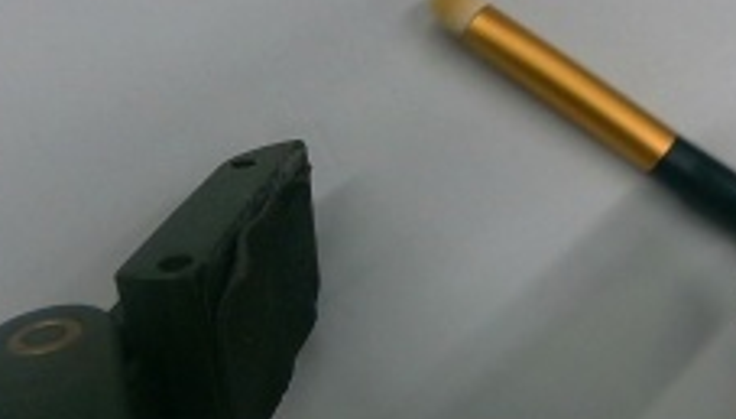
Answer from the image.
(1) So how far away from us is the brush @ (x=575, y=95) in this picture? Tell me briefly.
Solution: Looks like 4.2 inches.
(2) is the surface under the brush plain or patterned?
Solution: plain
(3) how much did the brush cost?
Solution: can't tell from the photo
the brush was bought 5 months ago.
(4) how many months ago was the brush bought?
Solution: 5 months ago
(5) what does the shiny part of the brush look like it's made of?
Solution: it looks like gold-coloured metal.
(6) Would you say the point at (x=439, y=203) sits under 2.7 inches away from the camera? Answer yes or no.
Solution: No
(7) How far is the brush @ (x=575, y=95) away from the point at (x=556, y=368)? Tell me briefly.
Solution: Looks like 1.7 inches.
